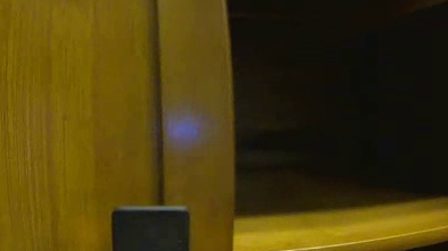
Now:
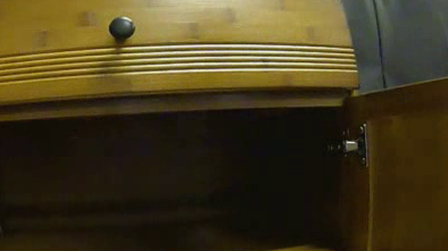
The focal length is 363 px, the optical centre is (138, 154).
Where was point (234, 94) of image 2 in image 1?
out of view
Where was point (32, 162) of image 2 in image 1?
hidden
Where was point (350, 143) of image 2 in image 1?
out of view
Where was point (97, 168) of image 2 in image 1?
hidden
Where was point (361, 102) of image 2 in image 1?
out of view
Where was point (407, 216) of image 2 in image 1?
out of view
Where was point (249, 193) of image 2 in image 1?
[333, 143]
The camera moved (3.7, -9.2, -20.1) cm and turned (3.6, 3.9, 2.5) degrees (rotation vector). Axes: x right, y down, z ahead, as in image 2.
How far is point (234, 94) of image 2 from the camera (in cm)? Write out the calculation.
Match in image 1: out of view, so can't triangulate
Depth by eye ≈ 37.2 cm
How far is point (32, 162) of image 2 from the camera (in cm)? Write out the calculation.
Match in image 1: hidden, so can't triangulate
Depth by eye ≈ 73.7 cm
